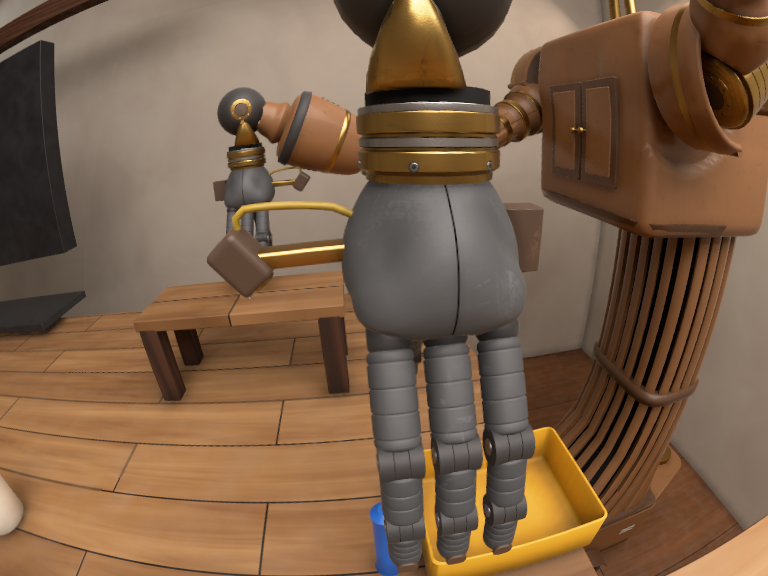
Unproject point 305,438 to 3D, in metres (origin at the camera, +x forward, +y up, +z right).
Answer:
(0.442, -0.186, -0.097)

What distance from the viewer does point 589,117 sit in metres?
0.495

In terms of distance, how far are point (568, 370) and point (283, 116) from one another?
5.926ft

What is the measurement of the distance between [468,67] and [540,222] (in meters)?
1.499

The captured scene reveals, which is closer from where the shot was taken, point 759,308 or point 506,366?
point 506,366

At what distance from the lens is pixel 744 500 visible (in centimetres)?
74.9

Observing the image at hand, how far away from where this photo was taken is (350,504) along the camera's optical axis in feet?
1.141

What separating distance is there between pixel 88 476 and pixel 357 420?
14.71 inches

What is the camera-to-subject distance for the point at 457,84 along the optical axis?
4.59 inches

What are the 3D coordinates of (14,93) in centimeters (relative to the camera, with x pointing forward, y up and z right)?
(53.9, 48.3, -91.8)

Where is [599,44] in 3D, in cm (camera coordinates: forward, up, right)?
(42.8, 36.5, 32.3)

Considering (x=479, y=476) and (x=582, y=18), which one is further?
(x=582, y=18)

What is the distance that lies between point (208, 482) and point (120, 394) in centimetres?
27.8

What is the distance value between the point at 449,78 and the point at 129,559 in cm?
46.2

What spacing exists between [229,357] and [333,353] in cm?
23.8

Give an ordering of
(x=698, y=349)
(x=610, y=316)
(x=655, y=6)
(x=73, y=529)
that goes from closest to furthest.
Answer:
(x=73, y=529), (x=698, y=349), (x=610, y=316), (x=655, y=6)

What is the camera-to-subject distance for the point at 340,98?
1360 millimetres

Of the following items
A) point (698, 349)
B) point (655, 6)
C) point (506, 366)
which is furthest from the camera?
point (655, 6)

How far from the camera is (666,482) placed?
800mm

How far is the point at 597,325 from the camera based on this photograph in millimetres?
1782

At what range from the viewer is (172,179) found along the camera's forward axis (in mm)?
1392

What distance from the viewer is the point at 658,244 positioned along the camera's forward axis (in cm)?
58.1

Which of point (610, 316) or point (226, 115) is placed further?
point (610, 316)
